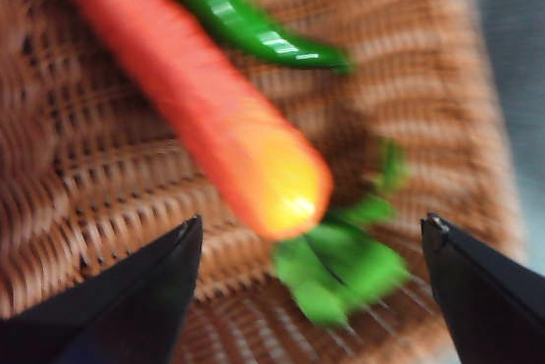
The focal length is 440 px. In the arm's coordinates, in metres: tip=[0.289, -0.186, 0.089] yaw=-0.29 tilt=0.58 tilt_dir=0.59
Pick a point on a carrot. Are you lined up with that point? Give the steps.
Carrot: pixel (204, 110)
Where the gripper would land: (282, 220)
Offset right in the image ≈ -0.027 m
Offset up in the image ≈ 0.040 m
Image right, in the arm's axes = (cos(yaw), sin(yaw)) = (cos(-0.29), sin(-0.29)) = (0.958, -0.286)
Image up, in the arm's axes = (-sin(yaw), cos(yaw)) = (0.286, 0.958)
Move = offset right × image right + offset up × image up = -0.027 × (0.958, -0.286) + 0.040 × (0.286, 0.958) = (-0.014, 0.046) m
Goal = tip + move = (0.289, -0.186) + (-0.014, 0.046) = (0.275, -0.140) m
Length of the move = √((-0.014)² + 0.046²) = 0.048 m
Lined up (within 0.02 m)? 0.048 ≥ 0.02, so no
